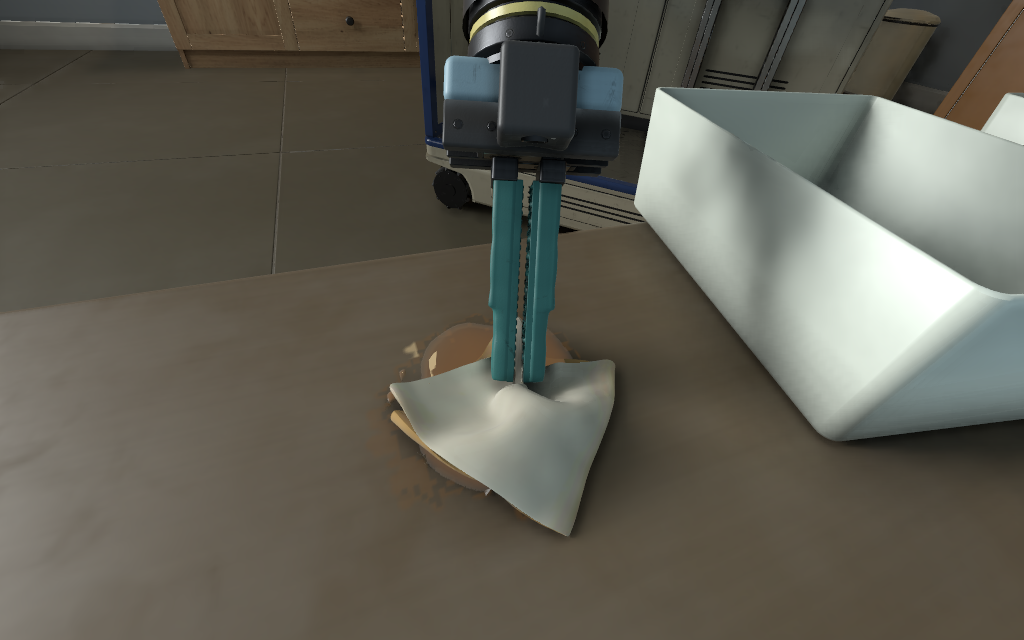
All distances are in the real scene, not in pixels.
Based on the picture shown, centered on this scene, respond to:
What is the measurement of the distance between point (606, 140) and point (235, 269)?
0.78 m

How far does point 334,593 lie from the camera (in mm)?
146

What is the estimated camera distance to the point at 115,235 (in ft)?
2.63

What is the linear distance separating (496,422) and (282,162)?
119.9 centimetres

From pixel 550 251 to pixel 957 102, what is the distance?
2.851ft

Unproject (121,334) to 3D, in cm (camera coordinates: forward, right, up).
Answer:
(23.0, -21.8, -0.8)

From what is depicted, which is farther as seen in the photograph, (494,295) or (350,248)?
(350,248)

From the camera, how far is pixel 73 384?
0.20 meters

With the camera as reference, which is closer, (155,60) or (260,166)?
(260,166)

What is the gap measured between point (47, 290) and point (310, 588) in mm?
879

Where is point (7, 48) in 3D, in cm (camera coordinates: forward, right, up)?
(177.4, -217.0, 116.8)

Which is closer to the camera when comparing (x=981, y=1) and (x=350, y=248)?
(x=350, y=248)

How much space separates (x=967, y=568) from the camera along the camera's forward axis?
0.17 meters

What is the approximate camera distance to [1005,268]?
0.28m

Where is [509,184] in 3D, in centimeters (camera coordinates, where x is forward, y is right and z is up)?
(19.8, -0.1, 6.5)

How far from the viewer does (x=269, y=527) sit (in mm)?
161

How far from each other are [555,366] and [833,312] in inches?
5.29

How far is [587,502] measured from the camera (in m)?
0.18

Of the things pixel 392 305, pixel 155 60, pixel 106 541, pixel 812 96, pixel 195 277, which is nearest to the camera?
pixel 106 541

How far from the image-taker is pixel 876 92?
6.746 ft

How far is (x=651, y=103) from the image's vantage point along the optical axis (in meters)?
0.95

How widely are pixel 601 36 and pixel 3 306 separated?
0.95m

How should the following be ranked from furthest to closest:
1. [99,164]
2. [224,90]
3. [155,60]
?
[155,60] → [224,90] → [99,164]
